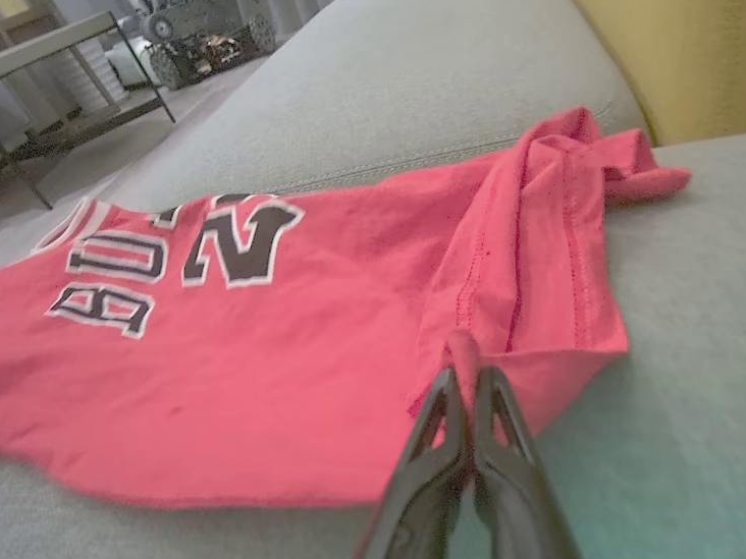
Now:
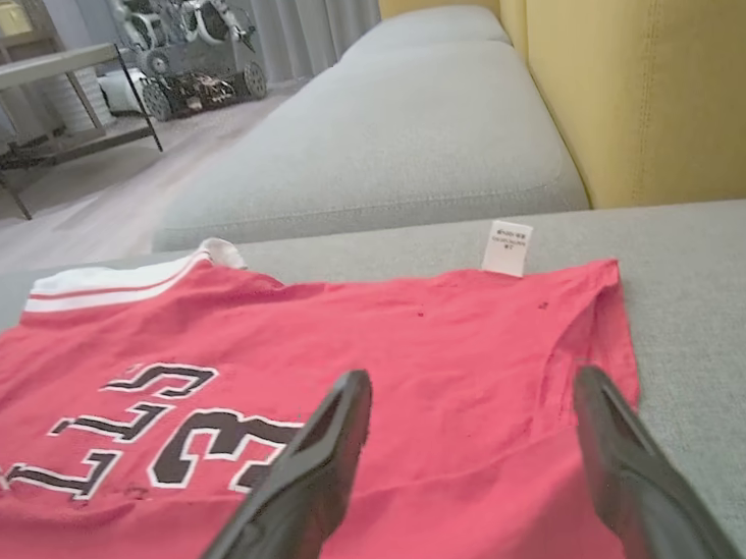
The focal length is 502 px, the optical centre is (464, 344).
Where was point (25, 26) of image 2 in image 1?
[23, 6]
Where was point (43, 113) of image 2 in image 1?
[55, 96]
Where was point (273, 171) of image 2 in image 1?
[256, 135]
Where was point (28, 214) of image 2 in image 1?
[48, 204]
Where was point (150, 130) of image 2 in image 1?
[159, 101]
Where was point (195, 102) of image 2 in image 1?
[203, 65]
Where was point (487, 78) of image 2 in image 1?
out of view
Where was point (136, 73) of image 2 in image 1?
[141, 42]
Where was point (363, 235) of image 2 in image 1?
hidden
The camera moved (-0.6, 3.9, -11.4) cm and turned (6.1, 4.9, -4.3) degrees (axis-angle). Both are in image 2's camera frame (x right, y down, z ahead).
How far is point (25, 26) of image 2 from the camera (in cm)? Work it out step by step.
Same point in image 1: (23, 6)
Lens distortion: too large to triangulate
Depth: about 240.2 cm
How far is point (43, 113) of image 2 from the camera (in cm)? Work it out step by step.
Same point in image 1: (55, 96)
Lens distortion: too large to triangulate
Depth: about 276.6 cm
